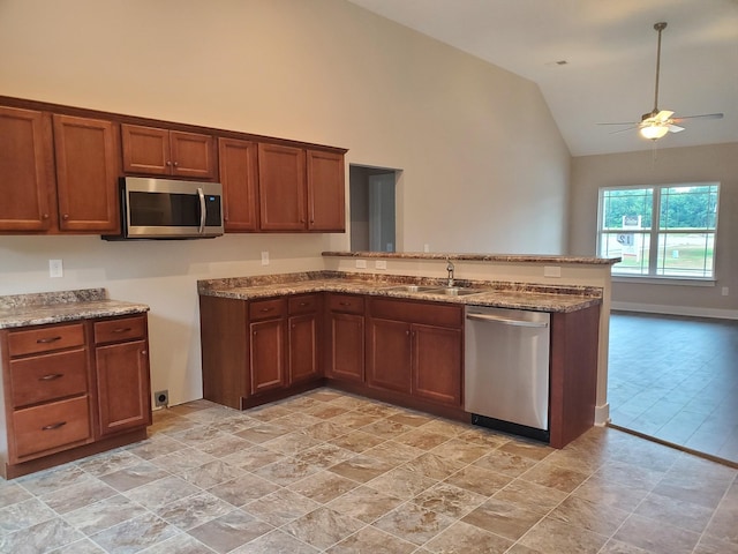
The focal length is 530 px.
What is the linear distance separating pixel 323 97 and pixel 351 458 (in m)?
3.43

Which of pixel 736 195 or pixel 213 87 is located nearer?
pixel 213 87

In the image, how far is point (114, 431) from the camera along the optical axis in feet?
10.7

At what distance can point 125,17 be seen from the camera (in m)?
3.65

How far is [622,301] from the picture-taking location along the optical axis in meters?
9.18

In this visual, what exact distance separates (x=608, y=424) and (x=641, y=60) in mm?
5483

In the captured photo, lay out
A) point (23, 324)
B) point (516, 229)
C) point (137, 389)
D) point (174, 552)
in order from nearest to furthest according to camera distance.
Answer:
point (174, 552) < point (23, 324) < point (137, 389) < point (516, 229)

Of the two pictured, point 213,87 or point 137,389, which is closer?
point 137,389

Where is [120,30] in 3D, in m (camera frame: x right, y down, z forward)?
(-1.70, -1.68, 3.63)

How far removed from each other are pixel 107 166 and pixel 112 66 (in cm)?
80

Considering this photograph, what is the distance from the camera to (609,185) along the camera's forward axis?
929 cm

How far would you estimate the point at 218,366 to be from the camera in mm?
4137

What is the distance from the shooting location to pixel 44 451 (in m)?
2.97

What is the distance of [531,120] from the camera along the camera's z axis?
322 inches

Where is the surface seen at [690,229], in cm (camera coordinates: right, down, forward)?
(515, -77, 852)

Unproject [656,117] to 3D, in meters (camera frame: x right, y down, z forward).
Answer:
(3.19, -1.77, 5.90)

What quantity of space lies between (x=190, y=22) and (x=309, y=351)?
8.87ft

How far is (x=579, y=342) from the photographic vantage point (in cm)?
337

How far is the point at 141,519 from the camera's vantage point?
2.47 m

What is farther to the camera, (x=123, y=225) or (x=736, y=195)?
(x=736, y=195)

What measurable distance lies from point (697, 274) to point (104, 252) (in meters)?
8.53

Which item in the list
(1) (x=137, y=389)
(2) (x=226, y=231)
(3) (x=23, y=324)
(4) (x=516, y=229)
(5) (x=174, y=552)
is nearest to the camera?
(5) (x=174, y=552)

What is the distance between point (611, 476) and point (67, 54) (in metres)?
4.13
